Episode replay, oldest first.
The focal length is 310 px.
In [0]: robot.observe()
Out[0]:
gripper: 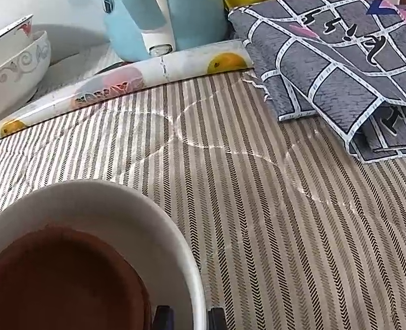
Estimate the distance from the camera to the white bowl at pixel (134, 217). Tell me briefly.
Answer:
0.123m.
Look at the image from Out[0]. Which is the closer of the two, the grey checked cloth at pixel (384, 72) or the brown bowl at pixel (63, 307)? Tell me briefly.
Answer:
Pretty sure it's the brown bowl.
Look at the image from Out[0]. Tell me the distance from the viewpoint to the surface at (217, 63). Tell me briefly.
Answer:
Its depth is about 0.301m.
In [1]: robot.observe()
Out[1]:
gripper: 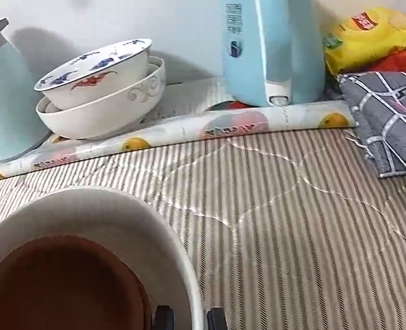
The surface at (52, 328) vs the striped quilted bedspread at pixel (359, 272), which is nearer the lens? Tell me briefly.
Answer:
It's the surface at (52, 328).
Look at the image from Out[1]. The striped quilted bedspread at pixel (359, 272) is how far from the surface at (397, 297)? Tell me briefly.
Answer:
It's about 0.041m.
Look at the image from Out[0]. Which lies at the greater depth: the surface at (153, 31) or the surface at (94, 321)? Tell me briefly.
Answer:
Looks like the surface at (153, 31).
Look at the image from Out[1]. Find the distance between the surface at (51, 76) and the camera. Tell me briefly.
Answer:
Close to 0.442m.
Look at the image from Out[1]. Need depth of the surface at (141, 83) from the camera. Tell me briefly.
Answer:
Maybe 0.370m.
